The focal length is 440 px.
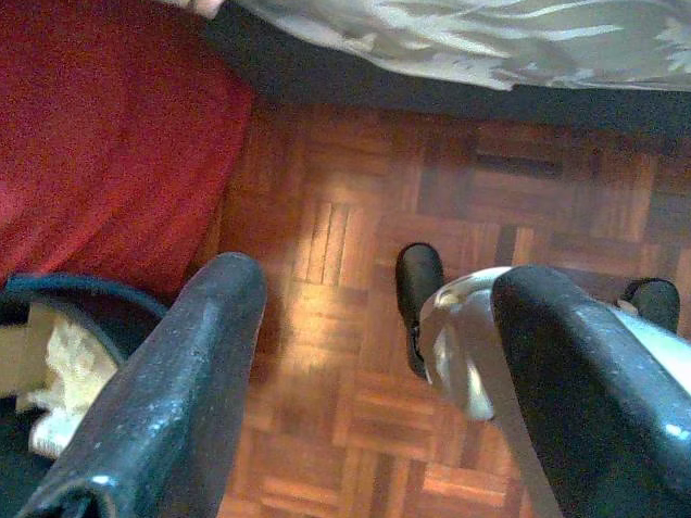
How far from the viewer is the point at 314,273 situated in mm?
674

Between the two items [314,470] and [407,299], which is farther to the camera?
[314,470]

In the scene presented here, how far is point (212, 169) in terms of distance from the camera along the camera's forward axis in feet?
2.00

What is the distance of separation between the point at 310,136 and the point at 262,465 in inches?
21.15

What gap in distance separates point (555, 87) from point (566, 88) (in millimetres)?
14

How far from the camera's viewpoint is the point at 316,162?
25.89 inches

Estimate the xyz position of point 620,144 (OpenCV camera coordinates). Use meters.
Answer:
(0.395, -0.164, 0.612)

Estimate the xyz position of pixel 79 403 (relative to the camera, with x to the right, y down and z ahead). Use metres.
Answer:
(-0.334, 0.182, 0.540)

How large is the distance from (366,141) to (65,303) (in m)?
0.44

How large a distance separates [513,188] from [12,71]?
1.917 feet

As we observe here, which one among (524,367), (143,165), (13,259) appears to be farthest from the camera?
(143,165)

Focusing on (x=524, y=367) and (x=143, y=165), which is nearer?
(x=524, y=367)

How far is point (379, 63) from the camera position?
433 millimetres

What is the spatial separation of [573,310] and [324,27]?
0.38 metres

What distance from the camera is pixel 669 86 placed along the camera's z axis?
0.42 metres

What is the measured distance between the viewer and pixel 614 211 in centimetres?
62.0

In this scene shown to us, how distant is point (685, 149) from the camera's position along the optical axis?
0.60 metres

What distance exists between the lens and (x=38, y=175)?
13.69 inches

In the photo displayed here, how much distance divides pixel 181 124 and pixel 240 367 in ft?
1.58

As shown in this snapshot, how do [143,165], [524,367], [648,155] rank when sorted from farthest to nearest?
[648,155] > [143,165] > [524,367]

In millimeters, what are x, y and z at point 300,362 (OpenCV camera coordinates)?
(-72, 164, 687)

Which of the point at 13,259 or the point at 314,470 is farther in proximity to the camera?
the point at 314,470

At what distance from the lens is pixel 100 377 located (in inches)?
20.81
